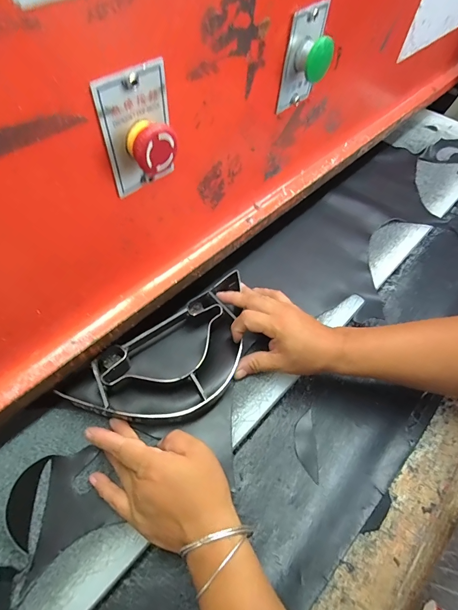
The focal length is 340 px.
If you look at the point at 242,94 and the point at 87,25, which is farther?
the point at 242,94

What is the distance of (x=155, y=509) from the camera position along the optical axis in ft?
0.954

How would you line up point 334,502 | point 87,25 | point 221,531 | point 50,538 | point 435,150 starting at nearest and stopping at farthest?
point 87,25
point 221,531
point 50,538
point 334,502
point 435,150

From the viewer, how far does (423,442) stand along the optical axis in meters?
0.400

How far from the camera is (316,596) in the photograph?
1.044ft

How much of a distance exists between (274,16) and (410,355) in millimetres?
344

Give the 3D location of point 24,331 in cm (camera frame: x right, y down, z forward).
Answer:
(-18.5, 2.3, 30.0)

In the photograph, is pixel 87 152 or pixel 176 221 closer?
pixel 87 152

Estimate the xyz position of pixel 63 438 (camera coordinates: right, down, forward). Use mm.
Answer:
(-177, 142, 358)

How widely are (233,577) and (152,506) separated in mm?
83

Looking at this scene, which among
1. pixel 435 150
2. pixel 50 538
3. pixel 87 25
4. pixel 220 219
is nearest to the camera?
pixel 87 25

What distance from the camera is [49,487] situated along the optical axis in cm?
33.4

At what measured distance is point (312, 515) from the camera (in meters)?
0.357

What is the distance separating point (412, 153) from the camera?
0.688 metres

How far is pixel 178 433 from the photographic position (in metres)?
0.336

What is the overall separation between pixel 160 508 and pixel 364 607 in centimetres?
20.9

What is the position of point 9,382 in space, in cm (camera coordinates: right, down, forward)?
(-20.8, 7.3, 31.5)

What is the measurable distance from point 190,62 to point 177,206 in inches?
5.09

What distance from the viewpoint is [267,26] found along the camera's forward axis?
287 millimetres

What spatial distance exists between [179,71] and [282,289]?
312 millimetres

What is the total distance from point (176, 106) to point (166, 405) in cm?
30.5

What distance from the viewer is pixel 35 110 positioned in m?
0.195
